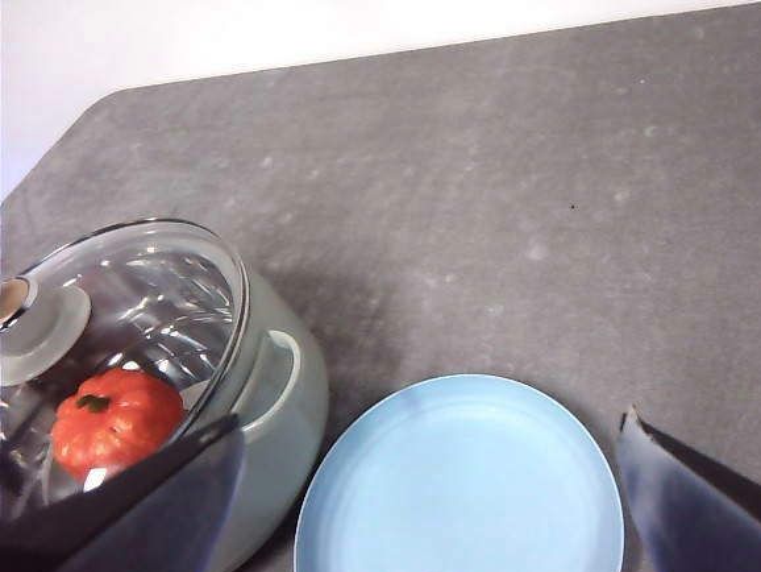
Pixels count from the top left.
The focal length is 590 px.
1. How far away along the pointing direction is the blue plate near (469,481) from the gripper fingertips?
0.205 meters
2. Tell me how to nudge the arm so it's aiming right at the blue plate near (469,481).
right: 0.025 meters, then down: 0.168 meters
